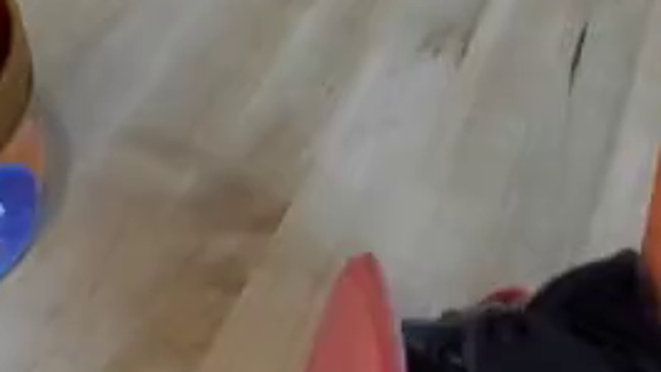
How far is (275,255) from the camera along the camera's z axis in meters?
0.415

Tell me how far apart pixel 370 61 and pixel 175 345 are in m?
0.189

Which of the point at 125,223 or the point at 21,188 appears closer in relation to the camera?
the point at 21,188

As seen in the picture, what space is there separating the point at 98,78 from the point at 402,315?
0.203 meters

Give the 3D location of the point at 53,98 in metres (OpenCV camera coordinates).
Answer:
(-0.135, -0.043, 0.473)

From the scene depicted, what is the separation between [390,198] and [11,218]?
0.163m

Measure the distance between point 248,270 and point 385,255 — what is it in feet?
0.201

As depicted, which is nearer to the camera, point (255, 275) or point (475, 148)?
point (255, 275)

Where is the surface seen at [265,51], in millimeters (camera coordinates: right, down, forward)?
(-33, -72, 495)

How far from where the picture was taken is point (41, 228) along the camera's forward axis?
1.391ft

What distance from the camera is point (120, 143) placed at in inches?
17.90

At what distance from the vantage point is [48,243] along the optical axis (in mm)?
419

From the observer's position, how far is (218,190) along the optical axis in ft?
1.433

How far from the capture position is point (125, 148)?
1.485 feet

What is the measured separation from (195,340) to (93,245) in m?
0.068

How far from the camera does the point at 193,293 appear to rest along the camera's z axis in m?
0.403

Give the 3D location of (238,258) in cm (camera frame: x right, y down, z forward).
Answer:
(-4.0, 3.2, 41.4)

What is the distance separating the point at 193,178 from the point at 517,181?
15.6 centimetres

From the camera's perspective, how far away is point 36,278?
0.408m

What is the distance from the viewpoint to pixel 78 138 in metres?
0.457
